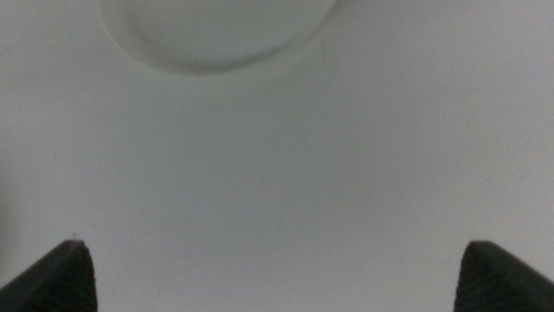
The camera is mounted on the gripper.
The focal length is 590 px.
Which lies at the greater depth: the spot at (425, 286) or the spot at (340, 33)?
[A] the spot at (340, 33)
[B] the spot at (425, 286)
[A] the spot at (340, 33)
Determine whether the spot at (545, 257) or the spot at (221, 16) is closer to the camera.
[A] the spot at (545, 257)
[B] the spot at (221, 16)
[A] the spot at (545, 257)
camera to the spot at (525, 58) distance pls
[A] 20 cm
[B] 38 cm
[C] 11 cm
[B] 38 cm
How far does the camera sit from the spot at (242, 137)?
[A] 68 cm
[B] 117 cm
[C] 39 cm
[C] 39 cm
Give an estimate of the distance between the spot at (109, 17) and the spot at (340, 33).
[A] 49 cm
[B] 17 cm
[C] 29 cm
[B] 17 cm
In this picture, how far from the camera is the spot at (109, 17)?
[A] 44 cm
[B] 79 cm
[A] 44 cm
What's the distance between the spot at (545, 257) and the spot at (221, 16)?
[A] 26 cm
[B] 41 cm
[A] 26 cm
